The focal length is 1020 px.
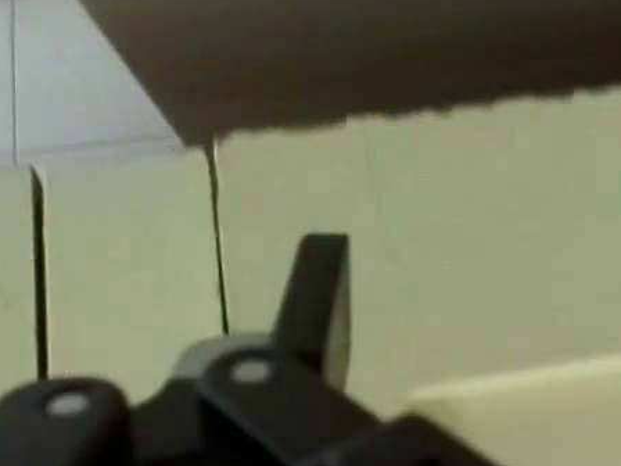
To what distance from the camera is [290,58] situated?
0.422 meters

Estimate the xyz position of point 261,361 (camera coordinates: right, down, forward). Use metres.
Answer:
(-0.005, 0.015, 0.119)

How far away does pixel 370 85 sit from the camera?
452 millimetres

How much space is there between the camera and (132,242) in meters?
0.287

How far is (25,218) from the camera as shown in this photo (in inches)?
11.39

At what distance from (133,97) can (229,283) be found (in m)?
0.373

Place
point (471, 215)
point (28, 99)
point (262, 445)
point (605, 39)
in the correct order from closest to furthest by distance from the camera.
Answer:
point (262, 445)
point (471, 215)
point (605, 39)
point (28, 99)

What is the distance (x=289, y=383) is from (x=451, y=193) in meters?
0.197

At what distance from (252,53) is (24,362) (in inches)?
7.05

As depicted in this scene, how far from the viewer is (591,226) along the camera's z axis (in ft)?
0.980

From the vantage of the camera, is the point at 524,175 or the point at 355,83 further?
the point at 355,83

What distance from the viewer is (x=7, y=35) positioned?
0.648m

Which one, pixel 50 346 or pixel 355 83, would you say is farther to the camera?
pixel 355 83

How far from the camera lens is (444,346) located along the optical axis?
28.0 cm

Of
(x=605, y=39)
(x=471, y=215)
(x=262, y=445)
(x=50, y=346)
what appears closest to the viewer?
(x=262, y=445)

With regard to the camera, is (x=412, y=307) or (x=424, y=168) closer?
(x=412, y=307)

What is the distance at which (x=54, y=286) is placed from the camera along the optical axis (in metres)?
0.283

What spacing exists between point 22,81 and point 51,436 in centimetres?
56.4

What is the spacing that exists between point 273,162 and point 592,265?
9.8 centimetres

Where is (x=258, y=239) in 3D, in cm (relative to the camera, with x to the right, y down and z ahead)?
(-1.4, 0.1, 29.1)

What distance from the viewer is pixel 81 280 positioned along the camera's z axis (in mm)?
284

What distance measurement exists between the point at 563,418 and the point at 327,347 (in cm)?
16.4

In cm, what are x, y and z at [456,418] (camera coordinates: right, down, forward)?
(3.9, 4.9, 27.3)
